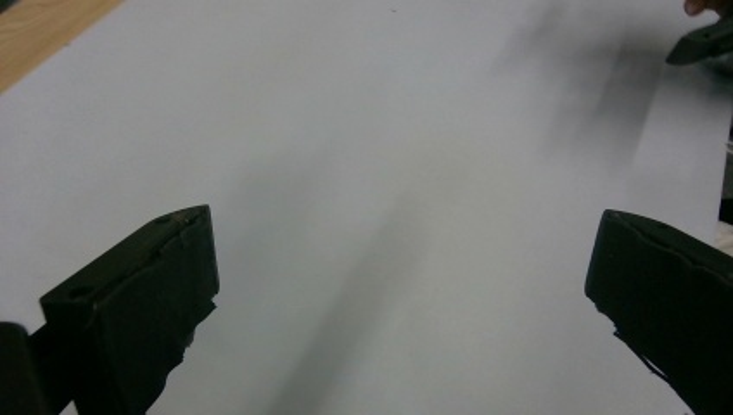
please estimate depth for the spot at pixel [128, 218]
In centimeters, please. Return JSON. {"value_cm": 23.8}
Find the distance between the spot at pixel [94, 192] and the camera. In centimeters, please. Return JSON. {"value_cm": 24.3}
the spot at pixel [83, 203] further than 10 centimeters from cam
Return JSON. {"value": true}
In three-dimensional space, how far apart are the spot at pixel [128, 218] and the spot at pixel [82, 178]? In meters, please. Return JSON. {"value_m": 0.045}
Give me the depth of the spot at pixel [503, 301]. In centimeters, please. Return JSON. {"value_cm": 24.0}
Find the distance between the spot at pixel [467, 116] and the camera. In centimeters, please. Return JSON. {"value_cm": 30.0}
